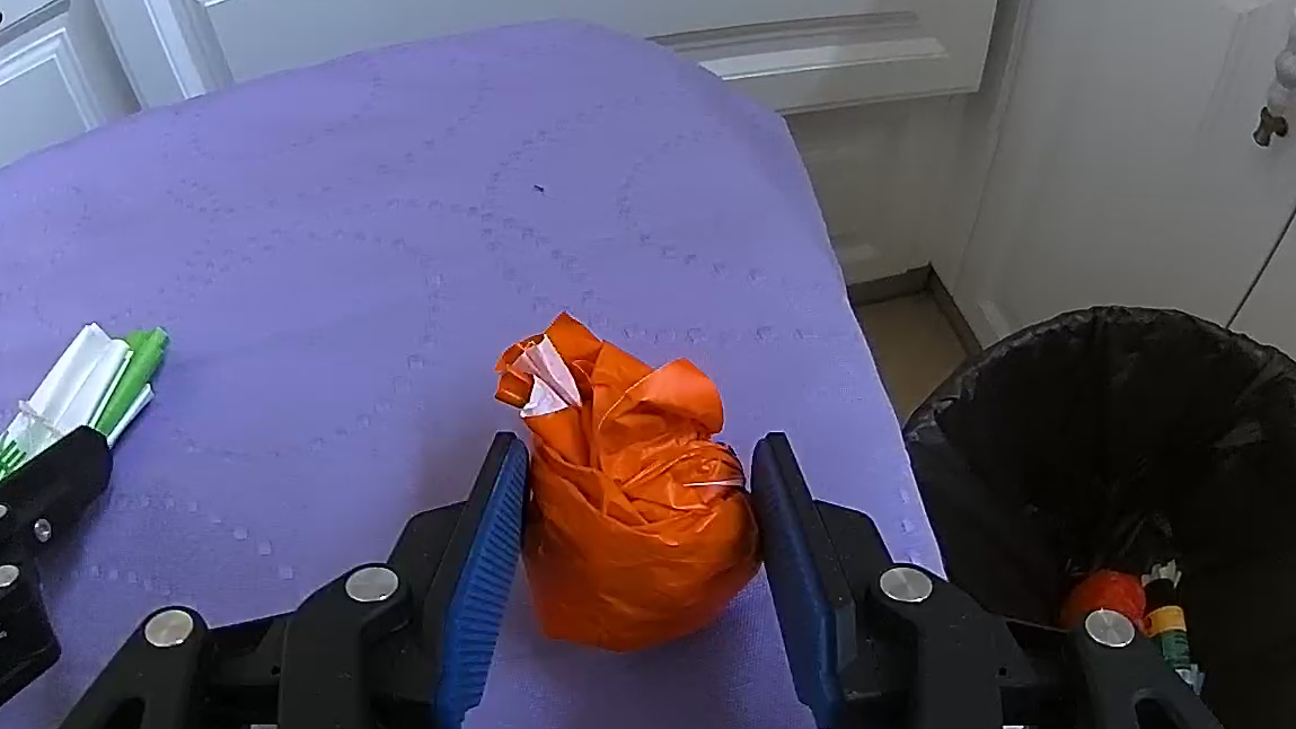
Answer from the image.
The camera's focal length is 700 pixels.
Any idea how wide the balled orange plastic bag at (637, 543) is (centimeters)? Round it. approximately 3 cm
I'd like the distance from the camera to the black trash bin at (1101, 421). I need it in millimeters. approximately 279 mm
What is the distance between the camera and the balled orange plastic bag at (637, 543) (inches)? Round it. approximately 4 in
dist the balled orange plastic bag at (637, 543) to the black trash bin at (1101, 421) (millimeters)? approximately 289 mm
